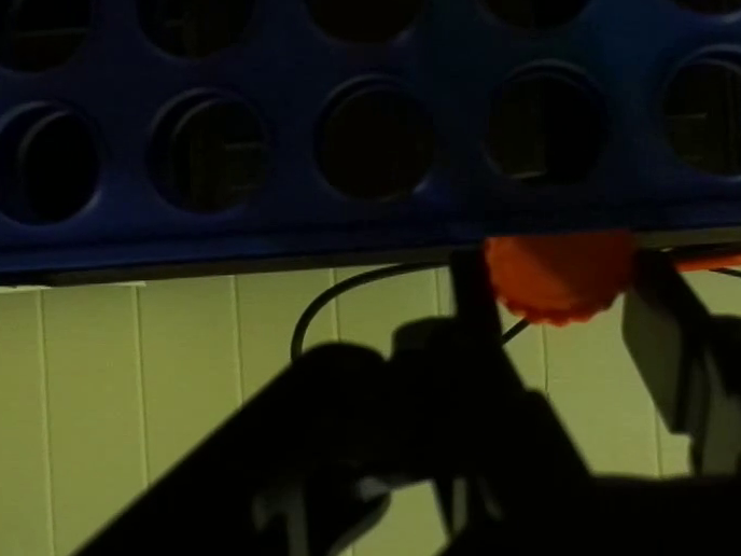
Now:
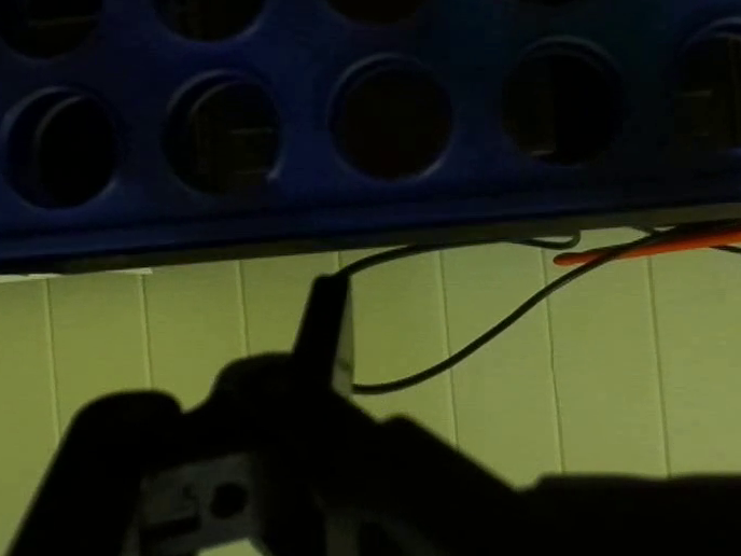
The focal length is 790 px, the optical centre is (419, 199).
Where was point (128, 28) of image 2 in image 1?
[114, 44]
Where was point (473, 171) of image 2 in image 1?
[457, 194]
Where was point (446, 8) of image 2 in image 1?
[432, 29]
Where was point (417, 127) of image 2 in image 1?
[402, 148]
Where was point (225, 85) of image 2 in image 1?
[210, 103]
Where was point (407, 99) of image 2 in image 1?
[392, 120]
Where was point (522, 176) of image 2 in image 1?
[506, 199]
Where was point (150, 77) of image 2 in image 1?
[134, 93]
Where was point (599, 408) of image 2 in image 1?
[593, 430]
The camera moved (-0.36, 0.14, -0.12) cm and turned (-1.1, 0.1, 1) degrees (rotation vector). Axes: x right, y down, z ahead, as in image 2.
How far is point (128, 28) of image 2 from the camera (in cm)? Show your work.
In image 1: (114, 44)
Lens distortion: small
Without the rotation = (114, 44) rotated by (1.1, -0.1, -1) degrees = (108, 33)
Shift in x = 108 − 128 = -20 px
Pixels from centre = 108 − 419 = -311 px
Depth = (focal length × move right − pixels from centre × move ahead) ÷ shift = (790 × (-0.36) − (-311) × (-0.12)) ÷ (-20) = (-284.4 − 37.32) ÷ (-20) = -321.72 ÷ (-20) = 16.1 cm
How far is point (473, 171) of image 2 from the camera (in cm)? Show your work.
In image 1: (457, 194)
Lens distortion: small
Without the rotation = (457, 194) rotated by (1.1, -0.1, -1) degrees = (455, 178)
Shift in x = 455 − 473 = -18 px
Pixels from centre = 455 − 419 = 36 px
Depth = (focal length × move right − pixels from centre × move ahead) ÷ shift = (790 × (-0.36) − 36 × (-0.12)) ÷ (-18) = (-284.4 − (-4.32)) ÷ (-18) = -280.08 ÷ (-18) = 15.6 cm
